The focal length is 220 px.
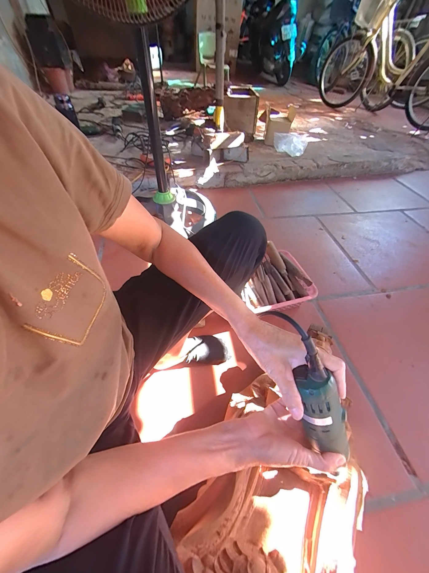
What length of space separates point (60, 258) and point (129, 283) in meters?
0.25

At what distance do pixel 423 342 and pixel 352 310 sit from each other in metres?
0.21

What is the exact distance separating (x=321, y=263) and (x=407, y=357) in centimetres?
42.5

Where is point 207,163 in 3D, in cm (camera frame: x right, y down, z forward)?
(-3.9, -72.1, 131.2)

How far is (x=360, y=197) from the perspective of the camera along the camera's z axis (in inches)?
51.78

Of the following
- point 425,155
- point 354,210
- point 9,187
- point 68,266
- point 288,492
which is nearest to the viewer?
point 9,187

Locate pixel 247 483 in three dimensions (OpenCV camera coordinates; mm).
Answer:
(52, 314, 357)

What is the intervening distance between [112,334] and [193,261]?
15.7 centimetres

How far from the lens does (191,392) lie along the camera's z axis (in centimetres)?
59.7

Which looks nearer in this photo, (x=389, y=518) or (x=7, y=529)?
(x=7, y=529)

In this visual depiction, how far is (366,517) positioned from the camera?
449mm

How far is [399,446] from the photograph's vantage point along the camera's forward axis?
1.744ft

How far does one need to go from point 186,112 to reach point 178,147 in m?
0.91

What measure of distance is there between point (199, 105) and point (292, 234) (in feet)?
5.96

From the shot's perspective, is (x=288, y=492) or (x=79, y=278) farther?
(x=288, y=492)

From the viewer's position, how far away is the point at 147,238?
338 millimetres

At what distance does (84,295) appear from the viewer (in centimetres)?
24.1

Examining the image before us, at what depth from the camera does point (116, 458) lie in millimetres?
264

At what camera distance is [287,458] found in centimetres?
28.6

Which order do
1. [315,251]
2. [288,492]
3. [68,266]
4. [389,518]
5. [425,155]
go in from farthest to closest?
[425,155], [315,251], [389,518], [288,492], [68,266]

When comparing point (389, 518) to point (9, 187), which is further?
point (389, 518)

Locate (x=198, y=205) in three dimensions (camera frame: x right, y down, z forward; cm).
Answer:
(-7.9, -39.7, 108.9)

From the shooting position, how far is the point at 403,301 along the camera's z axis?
2.661 feet
